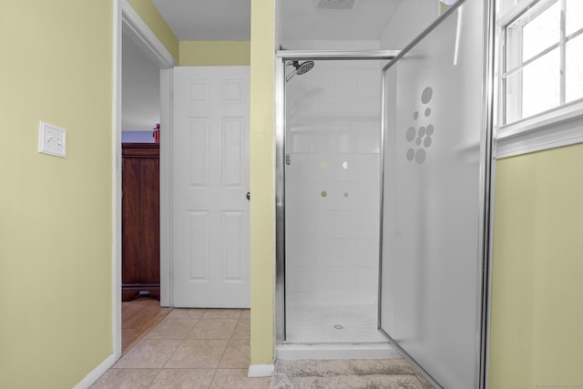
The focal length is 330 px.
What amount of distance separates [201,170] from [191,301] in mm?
1099

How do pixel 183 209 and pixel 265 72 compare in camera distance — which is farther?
pixel 183 209

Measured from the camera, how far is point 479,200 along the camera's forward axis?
3.75 ft

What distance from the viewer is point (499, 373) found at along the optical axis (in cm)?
119

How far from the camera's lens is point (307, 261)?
2.95m

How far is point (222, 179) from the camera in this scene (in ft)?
9.02

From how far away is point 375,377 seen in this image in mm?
1646

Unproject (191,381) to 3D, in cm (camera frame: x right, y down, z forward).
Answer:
(-50, 94, 165)

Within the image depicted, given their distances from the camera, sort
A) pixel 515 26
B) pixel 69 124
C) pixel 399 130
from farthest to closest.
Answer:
pixel 399 130
pixel 69 124
pixel 515 26

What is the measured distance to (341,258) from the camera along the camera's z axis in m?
2.95

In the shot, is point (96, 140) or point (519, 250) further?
point (96, 140)

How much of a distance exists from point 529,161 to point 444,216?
14.6 inches

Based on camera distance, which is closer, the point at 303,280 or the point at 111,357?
the point at 111,357

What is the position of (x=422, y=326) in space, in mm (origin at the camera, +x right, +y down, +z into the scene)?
(604, 611, 1518)

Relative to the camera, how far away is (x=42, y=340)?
1311 millimetres

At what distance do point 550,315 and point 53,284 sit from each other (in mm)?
1813

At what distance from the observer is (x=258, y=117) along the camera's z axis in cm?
172

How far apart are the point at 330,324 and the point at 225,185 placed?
136cm

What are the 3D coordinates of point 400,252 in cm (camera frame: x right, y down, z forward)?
(57, 31, 172)

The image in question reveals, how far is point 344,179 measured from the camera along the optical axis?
2.95 metres

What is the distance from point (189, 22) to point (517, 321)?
292 centimetres

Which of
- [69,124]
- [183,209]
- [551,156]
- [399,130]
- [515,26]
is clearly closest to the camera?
[551,156]

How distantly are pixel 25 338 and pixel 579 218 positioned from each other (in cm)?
187
